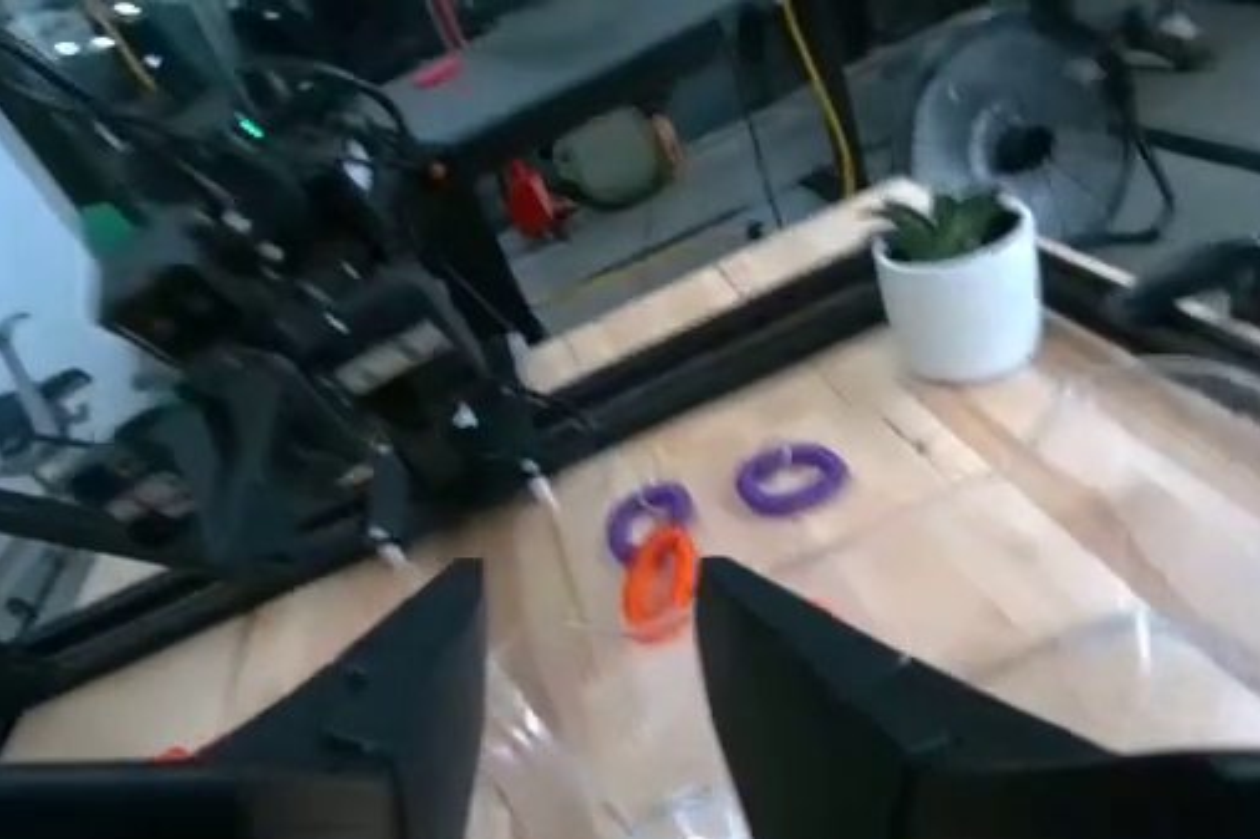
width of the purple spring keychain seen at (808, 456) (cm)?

5.7 cm or so.

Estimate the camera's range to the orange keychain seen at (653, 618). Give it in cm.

Approximately 39.8 cm.

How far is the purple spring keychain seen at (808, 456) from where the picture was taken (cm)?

Depth: 44.3 cm.

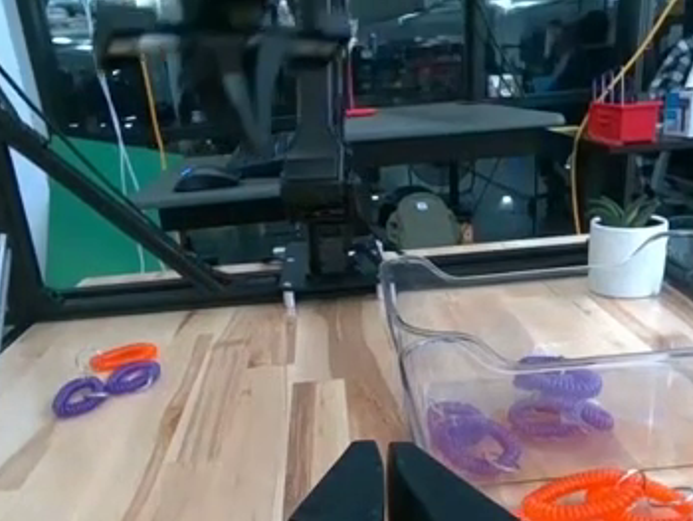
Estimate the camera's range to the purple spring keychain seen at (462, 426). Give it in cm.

Approximately 38.0 cm.

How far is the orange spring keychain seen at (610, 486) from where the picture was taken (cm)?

Depth: 36.0 cm.

